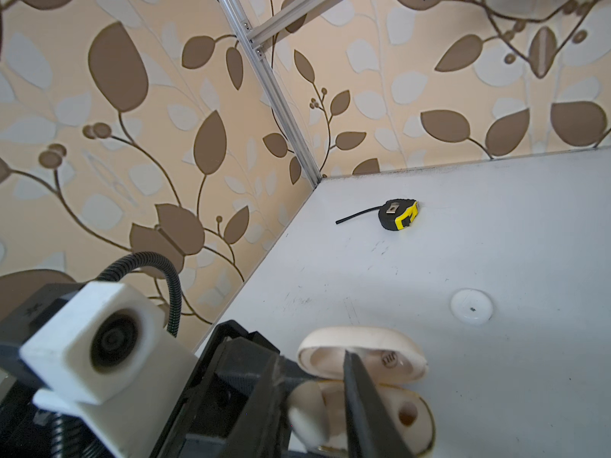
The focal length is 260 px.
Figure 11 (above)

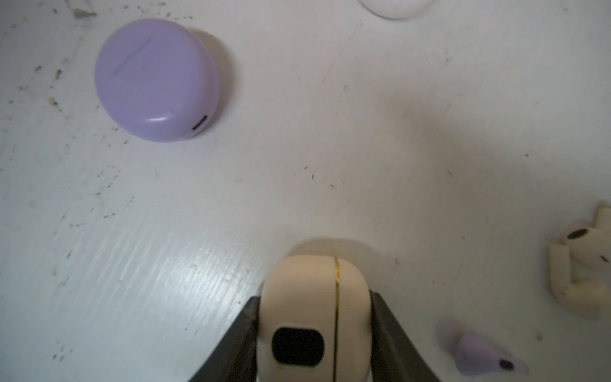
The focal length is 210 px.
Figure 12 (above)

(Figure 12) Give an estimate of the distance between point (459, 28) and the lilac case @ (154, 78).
14.7 cm

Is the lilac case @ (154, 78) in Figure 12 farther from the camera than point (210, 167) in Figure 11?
Nope

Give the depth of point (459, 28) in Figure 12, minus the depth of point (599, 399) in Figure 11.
-13.2 cm

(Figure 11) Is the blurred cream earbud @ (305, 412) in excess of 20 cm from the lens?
Nope

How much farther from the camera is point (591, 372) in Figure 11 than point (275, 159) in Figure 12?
15.6 cm

